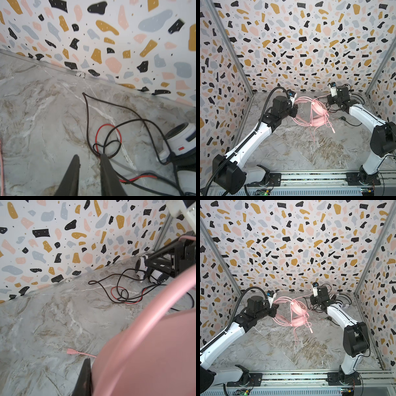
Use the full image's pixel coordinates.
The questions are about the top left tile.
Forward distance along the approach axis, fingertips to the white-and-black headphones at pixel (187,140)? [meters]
Approximately 0.097 m.
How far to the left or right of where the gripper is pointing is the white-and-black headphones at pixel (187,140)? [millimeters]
197 mm right.
